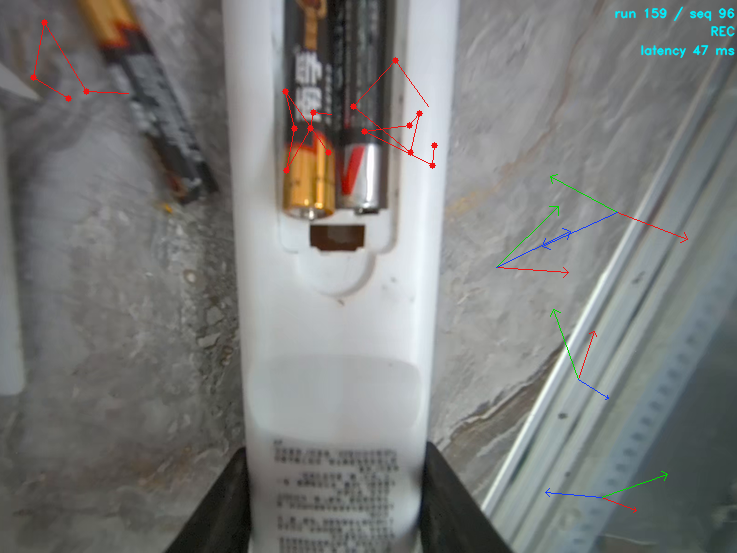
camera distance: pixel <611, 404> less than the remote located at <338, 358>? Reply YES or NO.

NO

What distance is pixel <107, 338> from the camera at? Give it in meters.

0.073 meters

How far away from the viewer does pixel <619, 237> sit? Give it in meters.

0.164 meters

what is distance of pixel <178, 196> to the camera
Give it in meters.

0.073 meters

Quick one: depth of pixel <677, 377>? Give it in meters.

0.224 meters

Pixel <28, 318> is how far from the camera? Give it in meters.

0.065 meters

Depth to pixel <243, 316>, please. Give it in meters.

0.066 meters

